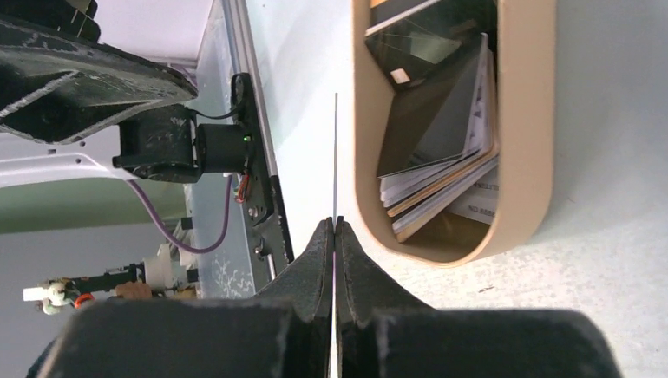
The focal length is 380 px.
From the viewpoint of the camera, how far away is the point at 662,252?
0.134m

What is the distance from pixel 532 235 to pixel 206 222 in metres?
0.672

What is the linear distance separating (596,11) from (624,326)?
126 mm

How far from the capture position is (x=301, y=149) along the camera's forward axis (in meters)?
0.381

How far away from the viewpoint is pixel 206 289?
2.570 ft

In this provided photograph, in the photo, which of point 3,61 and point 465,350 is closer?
point 465,350

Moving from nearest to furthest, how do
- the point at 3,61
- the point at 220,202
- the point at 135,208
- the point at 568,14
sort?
1. the point at 3,61
2. the point at 568,14
3. the point at 220,202
4. the point at 135,208

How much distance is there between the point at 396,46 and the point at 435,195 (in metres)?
0.085

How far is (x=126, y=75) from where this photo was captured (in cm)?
11.7

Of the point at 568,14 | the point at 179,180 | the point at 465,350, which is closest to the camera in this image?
the point at 465,350

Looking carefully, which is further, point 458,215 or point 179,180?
point 179,180

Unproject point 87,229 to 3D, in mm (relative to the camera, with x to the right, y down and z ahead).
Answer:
(-1292, 211, 1963)

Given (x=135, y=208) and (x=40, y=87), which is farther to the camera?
(x=135, y=208)

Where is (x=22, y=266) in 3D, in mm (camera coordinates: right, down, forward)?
(-1436, 359, 1734)

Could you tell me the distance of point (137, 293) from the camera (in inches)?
40.74

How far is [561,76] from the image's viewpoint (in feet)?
0.525

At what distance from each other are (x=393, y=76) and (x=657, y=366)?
0.178 metres

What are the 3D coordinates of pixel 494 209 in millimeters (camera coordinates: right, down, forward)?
(76, 10, 174)

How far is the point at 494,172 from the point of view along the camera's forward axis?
6.78 inches

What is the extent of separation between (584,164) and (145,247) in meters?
2.212

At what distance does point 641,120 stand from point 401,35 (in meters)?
0.113

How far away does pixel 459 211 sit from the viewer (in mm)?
193

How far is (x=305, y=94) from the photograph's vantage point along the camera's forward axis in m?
0.367
